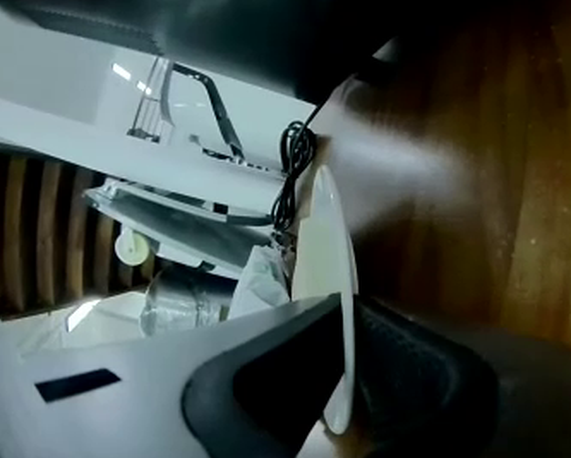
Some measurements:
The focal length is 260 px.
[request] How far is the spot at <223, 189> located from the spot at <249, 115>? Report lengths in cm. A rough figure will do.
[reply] About 58 cm.
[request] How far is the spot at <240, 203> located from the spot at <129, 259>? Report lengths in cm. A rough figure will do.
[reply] About 65 cm.
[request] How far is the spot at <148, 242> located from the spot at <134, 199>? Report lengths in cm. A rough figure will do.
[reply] About 23 cm.
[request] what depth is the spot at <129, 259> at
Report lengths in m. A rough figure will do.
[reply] About 1.30 m.
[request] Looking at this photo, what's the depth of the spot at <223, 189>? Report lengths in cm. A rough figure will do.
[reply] About 137 cm.
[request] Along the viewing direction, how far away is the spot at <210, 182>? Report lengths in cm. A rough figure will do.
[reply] About 135 cm.
